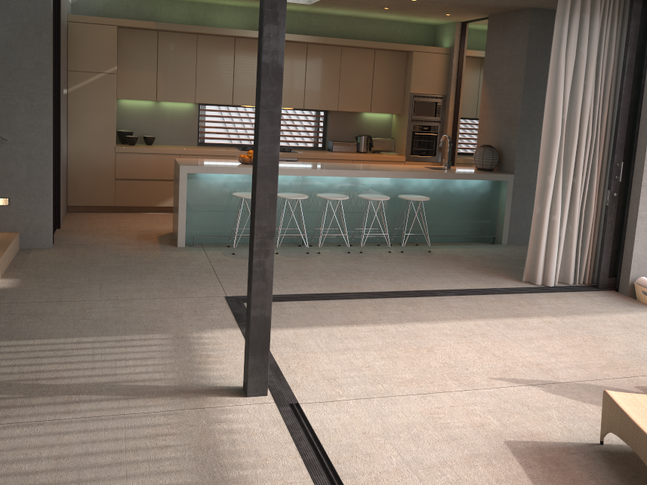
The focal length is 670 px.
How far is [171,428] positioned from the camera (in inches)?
137

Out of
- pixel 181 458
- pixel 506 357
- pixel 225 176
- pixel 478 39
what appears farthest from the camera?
pixel 478 39

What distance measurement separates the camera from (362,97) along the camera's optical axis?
9.90 m

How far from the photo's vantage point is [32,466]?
308 centimetres

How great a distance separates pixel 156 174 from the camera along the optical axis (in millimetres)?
9087

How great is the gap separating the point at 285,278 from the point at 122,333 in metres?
1.95

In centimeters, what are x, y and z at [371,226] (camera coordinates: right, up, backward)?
(54, 18, -759)

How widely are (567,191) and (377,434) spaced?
12.7 feet

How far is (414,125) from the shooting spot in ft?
32.8

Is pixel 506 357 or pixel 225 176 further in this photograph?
pixel 225 176

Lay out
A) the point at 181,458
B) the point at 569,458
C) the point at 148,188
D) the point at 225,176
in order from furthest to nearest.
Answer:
the point at 148,188 → the point at 225,176 → the point at 569,458 → the point at 181,458

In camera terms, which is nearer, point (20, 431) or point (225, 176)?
point (20, 431)

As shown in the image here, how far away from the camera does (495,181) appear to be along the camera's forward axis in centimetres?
847

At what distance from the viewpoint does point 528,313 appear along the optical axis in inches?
228

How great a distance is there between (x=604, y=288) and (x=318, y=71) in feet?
16.6

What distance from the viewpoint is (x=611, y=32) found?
6.30m

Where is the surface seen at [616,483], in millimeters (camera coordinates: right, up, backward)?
(1395, -1146, -3252)

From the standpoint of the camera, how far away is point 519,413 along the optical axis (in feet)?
12.8

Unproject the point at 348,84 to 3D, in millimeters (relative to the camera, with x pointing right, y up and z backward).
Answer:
(371, 2348, -9794)

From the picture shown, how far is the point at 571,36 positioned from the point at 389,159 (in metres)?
4.11

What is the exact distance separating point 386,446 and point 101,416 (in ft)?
4.87

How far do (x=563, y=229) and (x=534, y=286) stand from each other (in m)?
0.63
